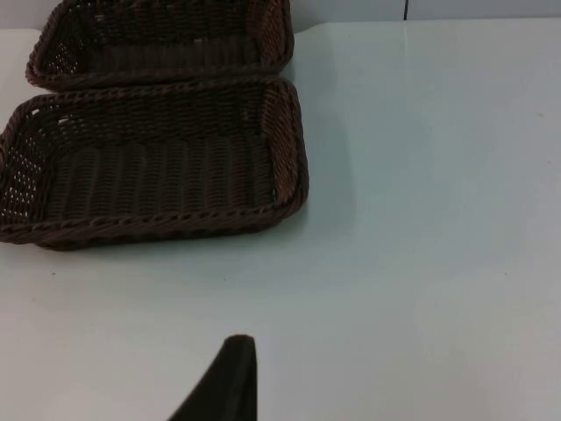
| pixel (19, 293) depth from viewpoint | 19 inches |
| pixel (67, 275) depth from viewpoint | 19 inches |
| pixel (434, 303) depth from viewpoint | 18 inches |
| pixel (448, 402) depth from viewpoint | 15 inches |
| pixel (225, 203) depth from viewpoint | 20 inches |
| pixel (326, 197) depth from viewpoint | 21 inches |
